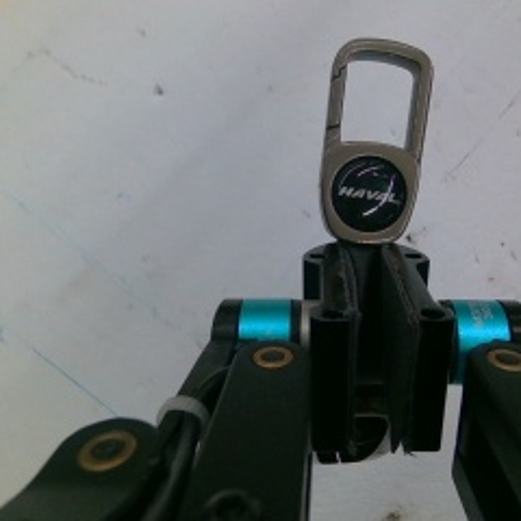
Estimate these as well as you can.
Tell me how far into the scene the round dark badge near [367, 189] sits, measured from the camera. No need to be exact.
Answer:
12 cm.
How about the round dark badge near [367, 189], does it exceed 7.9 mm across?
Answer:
Yes.
